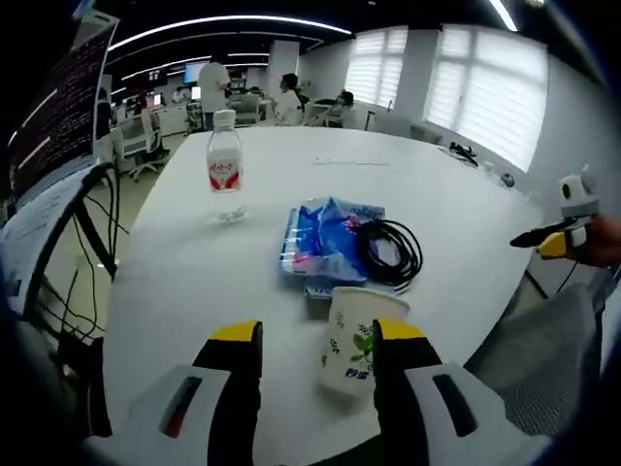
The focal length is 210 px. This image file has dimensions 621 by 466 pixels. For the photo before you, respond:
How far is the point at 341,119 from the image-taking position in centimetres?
305.1

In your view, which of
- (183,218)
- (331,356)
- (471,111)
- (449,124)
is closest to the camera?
(331,356)

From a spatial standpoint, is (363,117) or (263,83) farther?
(263,83)

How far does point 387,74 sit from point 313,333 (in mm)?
4233

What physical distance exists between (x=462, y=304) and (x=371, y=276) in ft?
0.519

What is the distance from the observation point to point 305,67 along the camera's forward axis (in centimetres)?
545.5

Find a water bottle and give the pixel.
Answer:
(224, 165)

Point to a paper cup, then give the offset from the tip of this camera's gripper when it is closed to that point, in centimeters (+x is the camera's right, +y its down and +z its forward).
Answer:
[353, 335], offset (3.0, 2.7, 1.3)

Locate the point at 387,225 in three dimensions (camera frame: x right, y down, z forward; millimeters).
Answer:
(114, -9, 320)

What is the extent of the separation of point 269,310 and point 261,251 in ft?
0.305

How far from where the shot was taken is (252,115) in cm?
266.5

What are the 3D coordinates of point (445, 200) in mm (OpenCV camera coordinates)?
(381, -92, 520)

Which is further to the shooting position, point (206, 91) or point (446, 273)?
point (206, 91)

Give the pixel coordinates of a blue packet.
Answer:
[324, 238]

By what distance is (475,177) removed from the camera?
91.3 cm

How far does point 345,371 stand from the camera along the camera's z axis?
0.127 meters

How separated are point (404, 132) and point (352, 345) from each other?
82.79 inches

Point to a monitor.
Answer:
(58, 107)

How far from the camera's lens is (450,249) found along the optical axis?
0.335m

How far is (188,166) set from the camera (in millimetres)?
496

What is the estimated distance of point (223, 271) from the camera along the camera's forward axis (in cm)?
24.5
